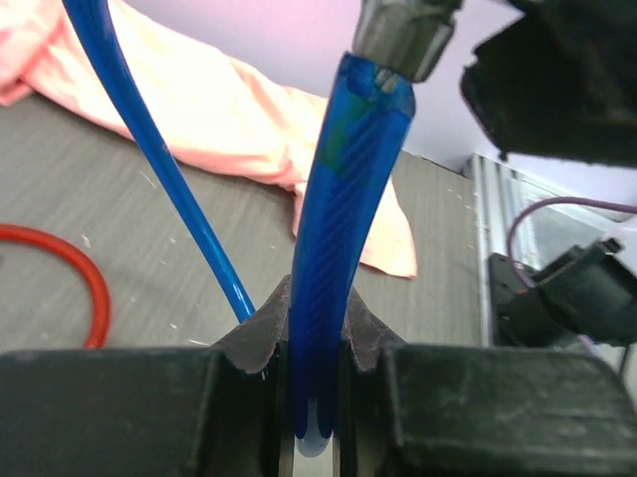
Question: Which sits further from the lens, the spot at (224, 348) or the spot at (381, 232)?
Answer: Looks like the spot at (381, 232).

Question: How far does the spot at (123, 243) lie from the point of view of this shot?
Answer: About 0.351 m from the camera.

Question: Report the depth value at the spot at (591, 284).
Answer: I'd say 0.320 m.

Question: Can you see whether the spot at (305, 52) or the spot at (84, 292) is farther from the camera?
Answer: The spot at (305, 52).

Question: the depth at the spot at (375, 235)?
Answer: That's 0.427 m.

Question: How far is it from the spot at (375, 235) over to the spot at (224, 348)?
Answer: Looks like 0.357 m.

